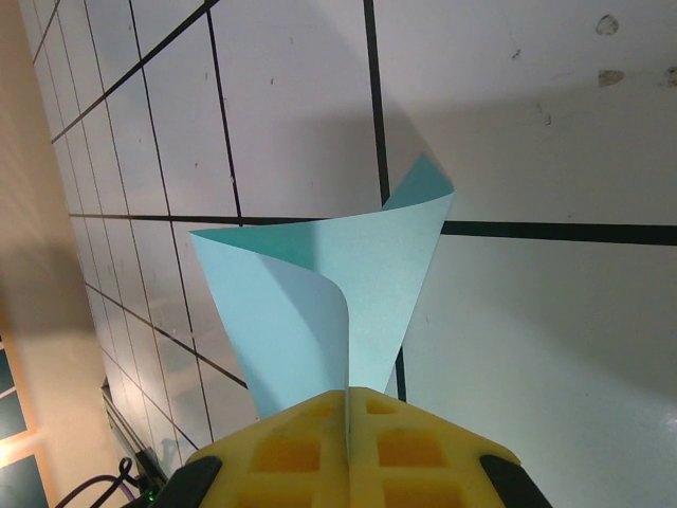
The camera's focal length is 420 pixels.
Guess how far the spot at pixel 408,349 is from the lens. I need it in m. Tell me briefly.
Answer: The spot at pixel 408,349 lies at roughly 0.141 m from the camera.
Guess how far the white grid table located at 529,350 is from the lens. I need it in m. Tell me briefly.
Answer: The white grid table located at 529,350 lies at roughly 0.108 m from the camera.
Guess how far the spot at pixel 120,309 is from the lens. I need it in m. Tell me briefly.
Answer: The spot at pixel 120,309 lies at roughly 0.467 m from the camera.
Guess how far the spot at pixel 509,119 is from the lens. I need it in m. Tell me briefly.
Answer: The spot at pixel 509,119 lies at roughly 0.099 m from the camera.
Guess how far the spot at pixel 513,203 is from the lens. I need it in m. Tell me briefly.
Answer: The spot at pixel 513,203 lies at roughly 0.103 m from the camera.
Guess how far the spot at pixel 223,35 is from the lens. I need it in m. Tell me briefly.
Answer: The spot at pixel 223,35 lies at roughly 0.185 m from the camera.
